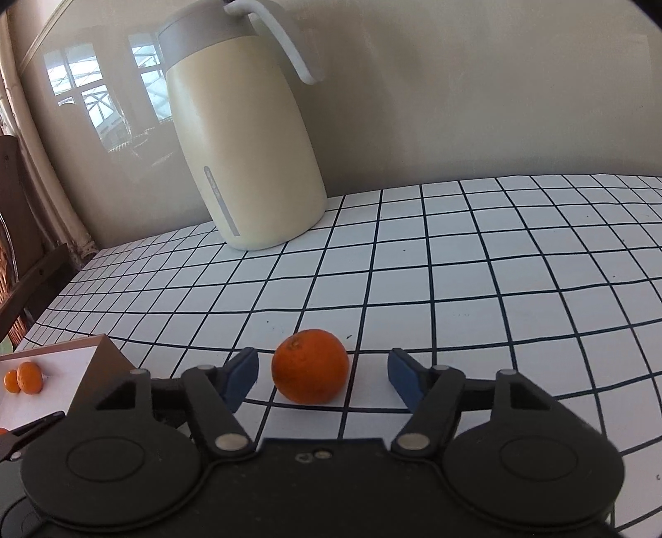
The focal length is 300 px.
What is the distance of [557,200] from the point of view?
0.24 meters

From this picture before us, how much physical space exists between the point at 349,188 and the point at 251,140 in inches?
6.75

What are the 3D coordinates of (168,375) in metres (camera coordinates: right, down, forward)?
(-0.124, 0.074, 0.215)

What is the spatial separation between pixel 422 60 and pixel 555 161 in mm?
209

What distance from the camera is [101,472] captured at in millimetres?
38

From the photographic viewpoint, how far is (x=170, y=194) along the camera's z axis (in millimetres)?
471

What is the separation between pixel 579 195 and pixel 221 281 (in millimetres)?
394

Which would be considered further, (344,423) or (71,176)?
(71,176)

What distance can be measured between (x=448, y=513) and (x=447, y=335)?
0.487ft

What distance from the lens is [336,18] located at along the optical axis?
0.26 metres

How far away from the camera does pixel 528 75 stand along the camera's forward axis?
0.24 meters

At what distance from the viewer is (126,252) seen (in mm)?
481

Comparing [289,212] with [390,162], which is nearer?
[289,212]

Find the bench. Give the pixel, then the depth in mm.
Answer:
(497,290), 188 mm

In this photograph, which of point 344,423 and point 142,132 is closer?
point 344,423

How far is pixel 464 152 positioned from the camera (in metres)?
0.33

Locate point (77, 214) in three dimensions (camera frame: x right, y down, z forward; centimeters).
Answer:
(-60.4, -16.6, 56.4)

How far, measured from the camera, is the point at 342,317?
0.701 feet
